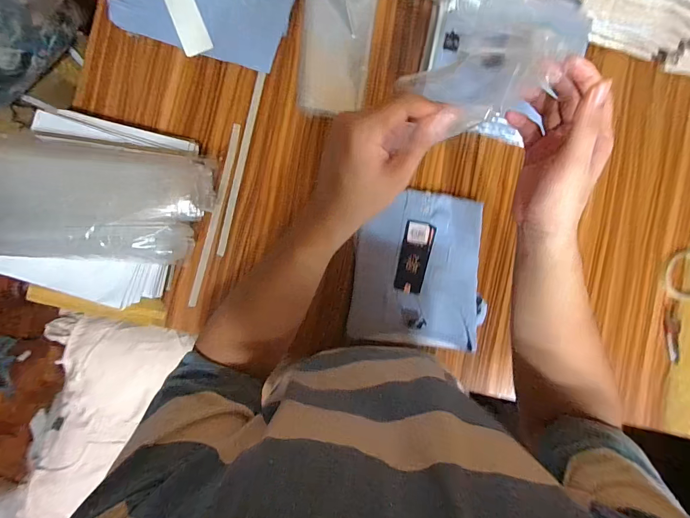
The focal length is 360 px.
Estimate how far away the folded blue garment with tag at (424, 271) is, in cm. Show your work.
Edge pixels: (416, 190), (416, 345)
Actual span: about 26.5 cm
Span in the image = 345 - 190 = 155 px
Depth = focal length * actual span / span in the image = 360 * 26.5 / 155 = 61.5 cm
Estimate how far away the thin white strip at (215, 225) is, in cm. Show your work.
Edge pixels: (238, 123), (192, 307)
Actual span: about 32.2 cm
Span in the image = sqrt((238 - 192)^2 + (307 - 123)^2) = 190 px
Depth = focal length * actual span / span in the image = 360 * 32.2 / 190 = 61.0 cm
